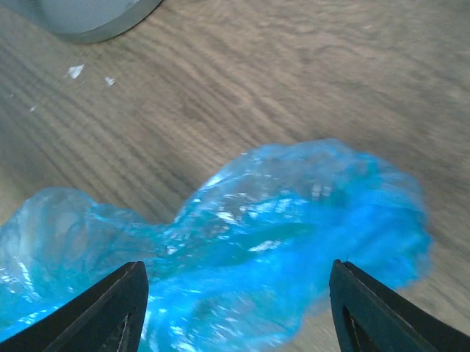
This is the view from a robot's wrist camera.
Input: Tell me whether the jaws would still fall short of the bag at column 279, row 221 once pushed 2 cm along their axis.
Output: yep
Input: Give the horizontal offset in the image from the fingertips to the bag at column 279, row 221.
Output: right by 21 mm
